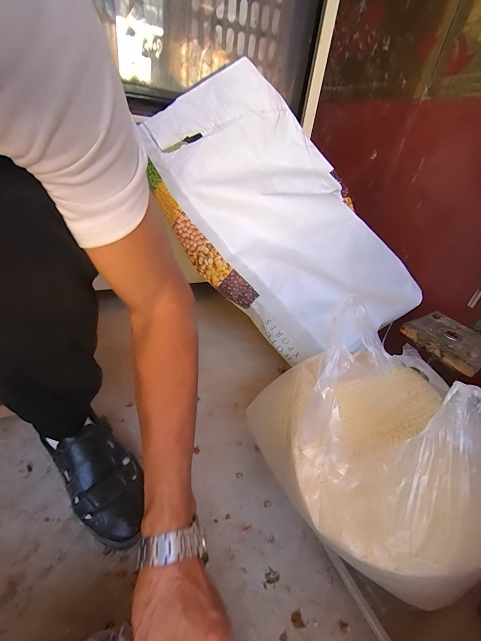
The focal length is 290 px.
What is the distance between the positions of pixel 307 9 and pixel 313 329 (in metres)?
0.703

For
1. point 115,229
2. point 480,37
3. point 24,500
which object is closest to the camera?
point 115,229

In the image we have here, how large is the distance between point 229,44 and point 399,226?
66.7 centimetres

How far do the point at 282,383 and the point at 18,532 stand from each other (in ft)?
1.378

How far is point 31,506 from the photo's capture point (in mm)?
420

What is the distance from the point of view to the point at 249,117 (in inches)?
24.67

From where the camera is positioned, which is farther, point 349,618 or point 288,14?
point 288,14

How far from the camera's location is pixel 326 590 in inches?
14.83

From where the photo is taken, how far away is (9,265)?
179 millimetres

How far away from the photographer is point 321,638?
0.341 meters

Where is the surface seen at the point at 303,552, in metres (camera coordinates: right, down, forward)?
(0.090, 0.332, 0.408)

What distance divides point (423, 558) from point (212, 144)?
0.732 metres

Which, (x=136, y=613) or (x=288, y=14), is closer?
(x=136, y=613)

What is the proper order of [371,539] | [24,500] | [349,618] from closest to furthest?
[371,539]
[349,618]
[24,500]

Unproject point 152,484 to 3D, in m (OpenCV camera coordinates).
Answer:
(-0.076, 0.143, 0.249)

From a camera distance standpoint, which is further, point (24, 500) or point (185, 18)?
point (185, 18)

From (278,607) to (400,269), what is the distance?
2.151 feet

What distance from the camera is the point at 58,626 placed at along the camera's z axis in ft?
1.072

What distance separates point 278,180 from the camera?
63.9cm

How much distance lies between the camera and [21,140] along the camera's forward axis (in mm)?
150

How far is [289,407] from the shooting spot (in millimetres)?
377

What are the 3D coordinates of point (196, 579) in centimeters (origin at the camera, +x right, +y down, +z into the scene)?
(-3.4, 20.0, 22.0)

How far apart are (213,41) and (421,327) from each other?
2.472 feet
